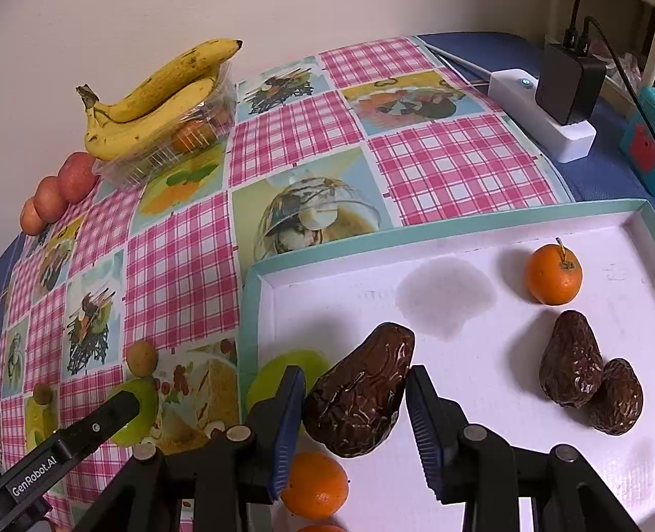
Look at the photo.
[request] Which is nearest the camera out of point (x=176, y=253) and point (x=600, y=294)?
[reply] point (x=600, y=294)
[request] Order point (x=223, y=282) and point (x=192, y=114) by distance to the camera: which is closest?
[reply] point (x=223, y=282)
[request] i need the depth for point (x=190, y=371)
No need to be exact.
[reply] 193 mm
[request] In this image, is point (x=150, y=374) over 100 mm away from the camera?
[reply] yes
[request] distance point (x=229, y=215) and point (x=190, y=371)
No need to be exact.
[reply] 121 mm
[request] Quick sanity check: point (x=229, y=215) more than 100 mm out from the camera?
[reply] yes
